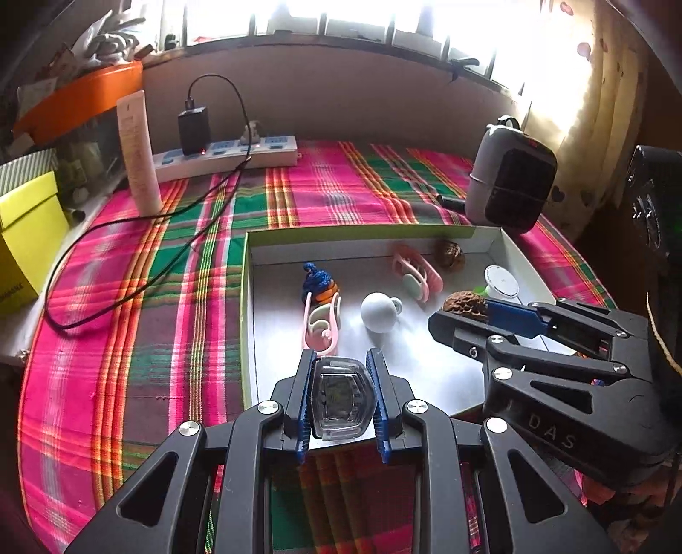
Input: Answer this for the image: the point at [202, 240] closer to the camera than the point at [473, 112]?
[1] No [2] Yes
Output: 2
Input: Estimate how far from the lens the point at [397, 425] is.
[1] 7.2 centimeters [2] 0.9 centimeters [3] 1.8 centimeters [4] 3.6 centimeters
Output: 1
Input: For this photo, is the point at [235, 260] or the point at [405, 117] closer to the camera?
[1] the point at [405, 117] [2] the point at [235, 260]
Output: 2
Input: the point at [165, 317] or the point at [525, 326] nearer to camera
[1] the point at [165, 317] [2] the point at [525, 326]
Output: 2
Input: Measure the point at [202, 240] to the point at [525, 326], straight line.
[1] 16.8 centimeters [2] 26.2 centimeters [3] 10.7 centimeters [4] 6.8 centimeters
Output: 2
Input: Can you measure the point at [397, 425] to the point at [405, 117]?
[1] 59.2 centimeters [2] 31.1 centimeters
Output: 1
